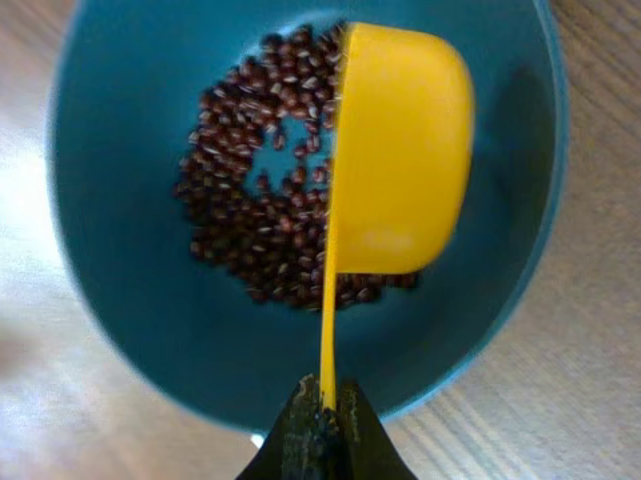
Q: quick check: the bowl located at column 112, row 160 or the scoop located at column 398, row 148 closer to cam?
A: scoop
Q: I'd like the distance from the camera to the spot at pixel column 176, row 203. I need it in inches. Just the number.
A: 7.8
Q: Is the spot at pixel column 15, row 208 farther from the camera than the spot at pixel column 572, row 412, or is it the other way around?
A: spot at pixel column 15, row 208
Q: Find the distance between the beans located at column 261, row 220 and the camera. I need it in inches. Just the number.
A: 7.6
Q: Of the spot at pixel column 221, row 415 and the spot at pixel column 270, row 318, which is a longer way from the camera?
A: spot at pixel column 270, row 318
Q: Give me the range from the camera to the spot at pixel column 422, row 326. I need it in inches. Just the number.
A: 5.9
